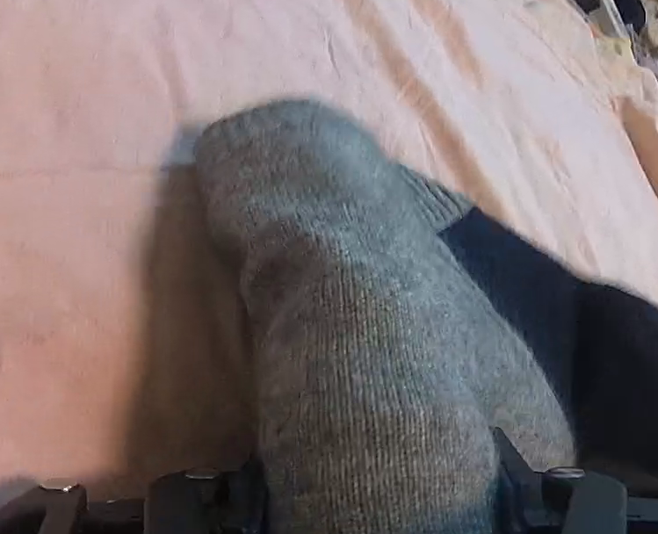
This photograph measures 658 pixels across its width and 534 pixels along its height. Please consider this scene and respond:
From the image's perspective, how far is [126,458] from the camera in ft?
0.413

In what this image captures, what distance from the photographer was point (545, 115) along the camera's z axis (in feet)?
1.358

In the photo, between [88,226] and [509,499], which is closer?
[509,499]

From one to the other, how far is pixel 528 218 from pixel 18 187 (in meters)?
0.250

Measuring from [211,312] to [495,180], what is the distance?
0.194m

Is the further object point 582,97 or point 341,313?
point 582,97

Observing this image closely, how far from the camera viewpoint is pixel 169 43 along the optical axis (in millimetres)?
200

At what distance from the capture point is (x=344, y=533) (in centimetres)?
9.3

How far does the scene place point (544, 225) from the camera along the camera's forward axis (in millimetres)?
332

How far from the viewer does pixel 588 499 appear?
0.086 meters

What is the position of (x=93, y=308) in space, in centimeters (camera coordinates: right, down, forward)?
(-5.1, 0.9, 13.6)

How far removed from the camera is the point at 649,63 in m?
1.127

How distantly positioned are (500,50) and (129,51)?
29.4cm

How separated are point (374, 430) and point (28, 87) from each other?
0.388 feet

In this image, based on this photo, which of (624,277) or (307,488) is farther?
(624,277)

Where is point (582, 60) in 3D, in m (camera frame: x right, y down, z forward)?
(0.240, -0.202, 0.581)

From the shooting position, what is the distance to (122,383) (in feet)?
0.437

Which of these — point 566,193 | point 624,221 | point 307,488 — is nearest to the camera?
point 307,488

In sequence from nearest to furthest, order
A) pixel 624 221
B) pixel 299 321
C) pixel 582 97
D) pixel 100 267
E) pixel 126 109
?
pixel 299 321
pixel 100 267
pixel 126 109
pixel 624 221
pixel 582 97

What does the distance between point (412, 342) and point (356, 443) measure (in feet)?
0.076

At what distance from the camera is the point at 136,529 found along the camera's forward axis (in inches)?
3.61

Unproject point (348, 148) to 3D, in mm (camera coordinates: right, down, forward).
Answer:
(5, -29, 161)

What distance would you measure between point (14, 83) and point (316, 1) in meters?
0.163
